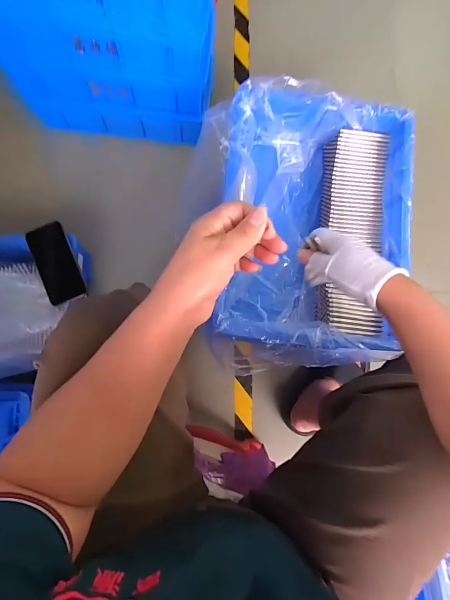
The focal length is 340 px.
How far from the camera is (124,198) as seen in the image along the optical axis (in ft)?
3.203

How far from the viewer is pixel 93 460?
0.276 meters

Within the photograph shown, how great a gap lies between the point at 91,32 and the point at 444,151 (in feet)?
4.106

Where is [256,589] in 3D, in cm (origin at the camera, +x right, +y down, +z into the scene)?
(2.0, 18.3, 21.2)

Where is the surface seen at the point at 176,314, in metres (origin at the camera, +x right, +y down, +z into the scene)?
(-0.039, 0.012, 0.270)

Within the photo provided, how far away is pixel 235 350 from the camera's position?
79.2 centimetres

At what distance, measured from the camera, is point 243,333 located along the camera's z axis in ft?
1.626

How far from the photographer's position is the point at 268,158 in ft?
2.091

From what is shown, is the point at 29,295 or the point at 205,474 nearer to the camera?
the point at 205,474

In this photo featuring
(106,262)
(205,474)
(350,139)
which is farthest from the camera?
(106,262)

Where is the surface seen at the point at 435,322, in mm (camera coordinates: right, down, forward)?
(204, 22, 326)

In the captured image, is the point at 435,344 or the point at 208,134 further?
the point at 208,134

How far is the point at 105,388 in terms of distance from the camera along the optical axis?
26.3 cm

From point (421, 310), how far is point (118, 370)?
29.0cm

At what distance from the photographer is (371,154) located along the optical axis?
611mm

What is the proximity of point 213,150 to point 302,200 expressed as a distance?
20.3cm

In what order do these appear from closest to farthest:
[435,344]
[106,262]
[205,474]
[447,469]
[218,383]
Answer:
[435,344]
[447,469]
[205,474]
[218,383]
[106,262]

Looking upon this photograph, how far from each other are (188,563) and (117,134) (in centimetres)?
88.2

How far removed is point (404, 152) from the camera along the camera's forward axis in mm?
561

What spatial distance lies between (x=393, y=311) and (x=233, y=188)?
0.306m

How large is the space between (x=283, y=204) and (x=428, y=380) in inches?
16.16

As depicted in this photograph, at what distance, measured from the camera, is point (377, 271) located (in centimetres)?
34.7
